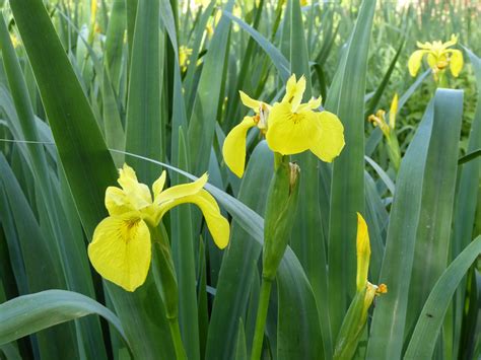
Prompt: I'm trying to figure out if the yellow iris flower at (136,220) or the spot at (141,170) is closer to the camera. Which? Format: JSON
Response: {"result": "yellow iris flower at (136,220)"}

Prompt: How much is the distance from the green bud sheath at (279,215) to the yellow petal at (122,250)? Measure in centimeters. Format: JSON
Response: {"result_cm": 11.0}

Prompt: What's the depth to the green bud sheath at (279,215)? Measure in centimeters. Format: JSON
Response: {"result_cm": 62.6}

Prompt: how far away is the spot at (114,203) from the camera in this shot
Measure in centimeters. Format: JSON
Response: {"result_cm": 57.7}

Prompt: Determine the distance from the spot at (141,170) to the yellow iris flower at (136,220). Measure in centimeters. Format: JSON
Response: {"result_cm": 18.4}

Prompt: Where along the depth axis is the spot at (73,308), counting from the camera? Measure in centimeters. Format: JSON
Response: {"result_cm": 64.9}

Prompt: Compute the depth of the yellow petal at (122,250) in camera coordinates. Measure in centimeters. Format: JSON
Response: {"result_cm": 56.3}

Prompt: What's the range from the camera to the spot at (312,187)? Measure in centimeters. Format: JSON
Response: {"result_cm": 79.7}

